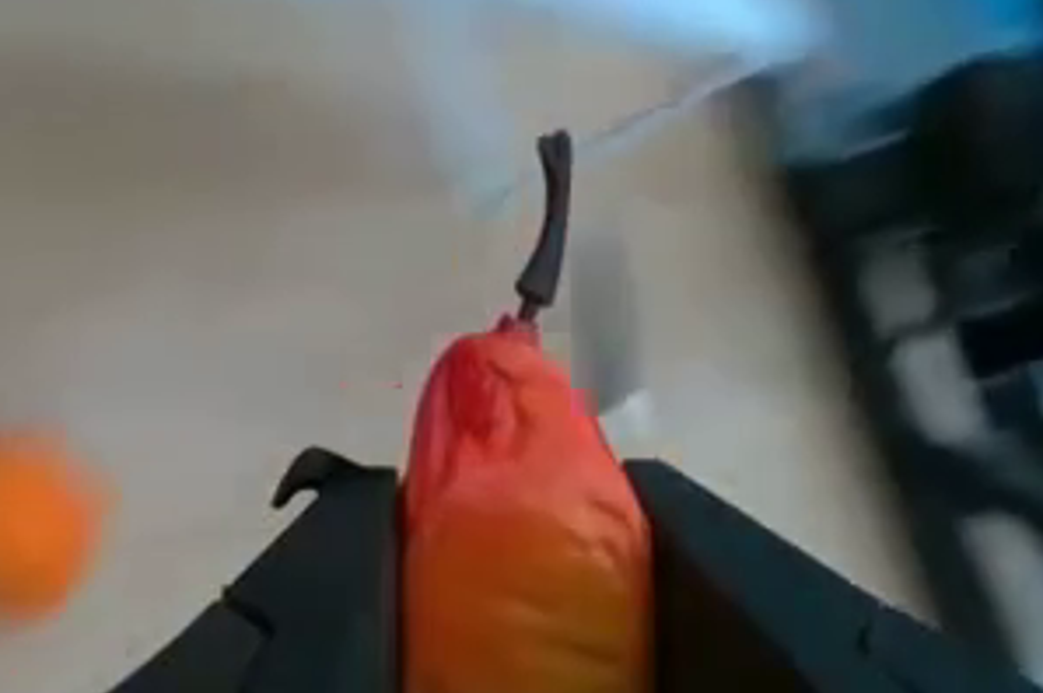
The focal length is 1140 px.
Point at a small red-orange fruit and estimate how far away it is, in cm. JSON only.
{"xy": [516, 579], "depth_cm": 8.8}
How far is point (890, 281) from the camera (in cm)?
66.7
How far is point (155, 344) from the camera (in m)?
0.321
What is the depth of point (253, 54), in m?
0.388
